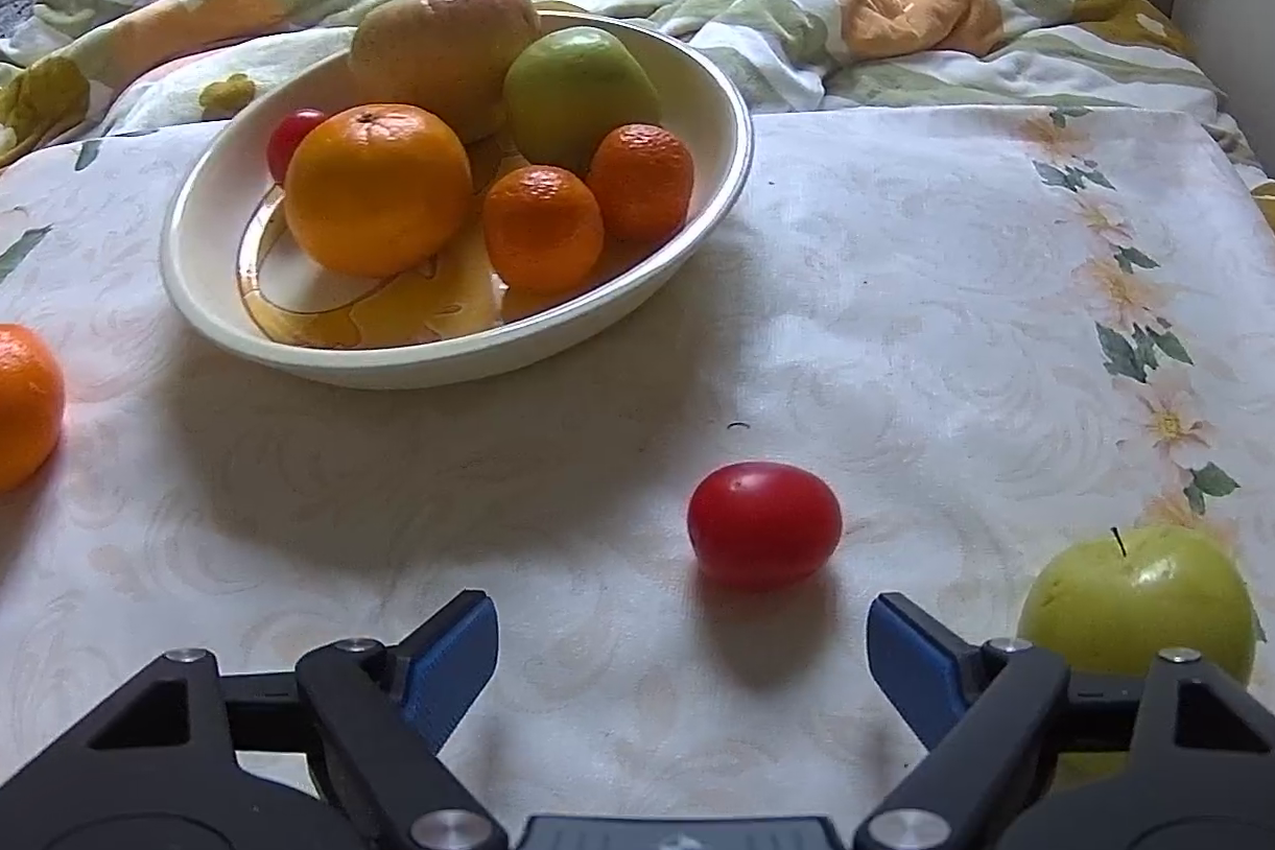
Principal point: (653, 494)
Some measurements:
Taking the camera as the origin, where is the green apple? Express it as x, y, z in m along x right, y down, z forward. 0.085, 0.034, 0.122
